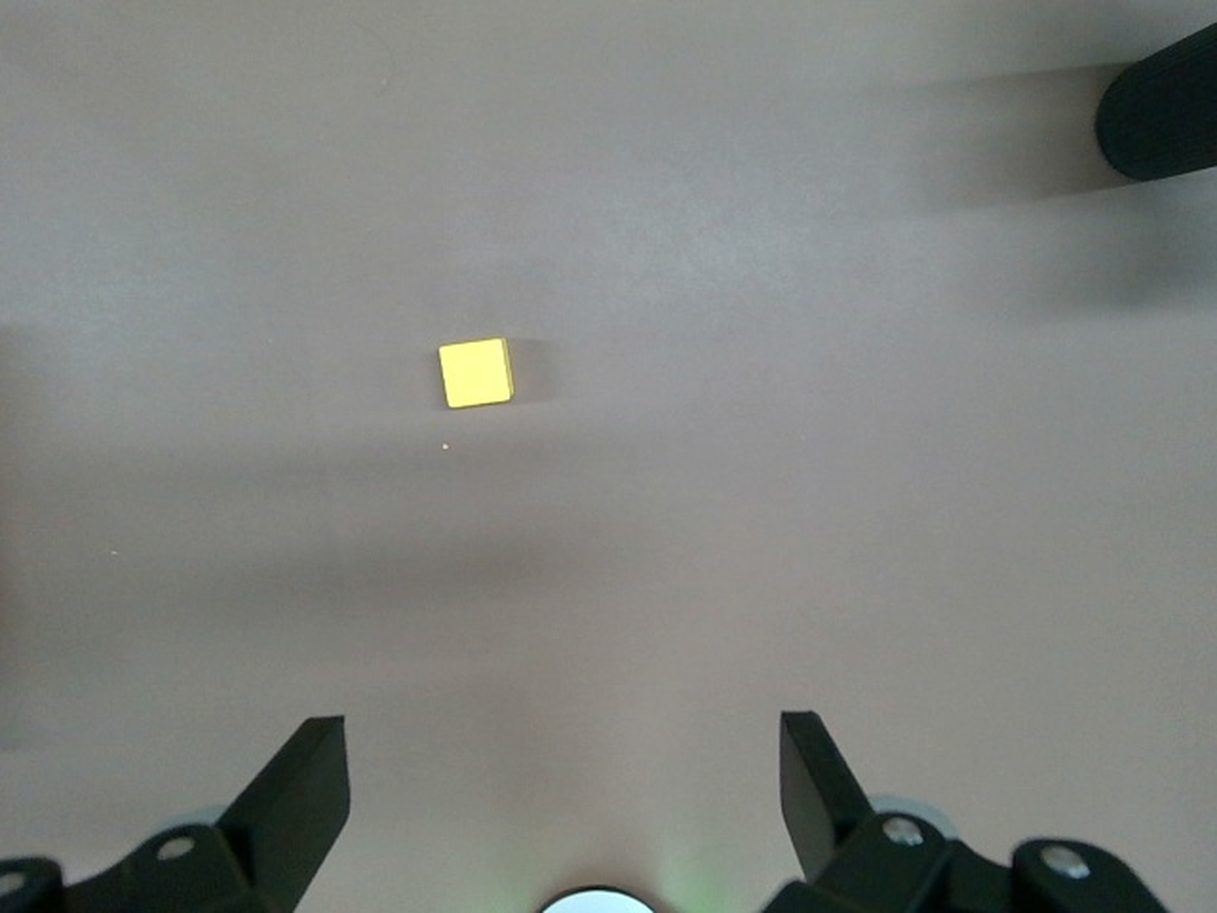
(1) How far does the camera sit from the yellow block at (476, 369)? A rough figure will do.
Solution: 58 centimetres
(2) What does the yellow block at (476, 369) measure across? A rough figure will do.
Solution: 5 centimetres
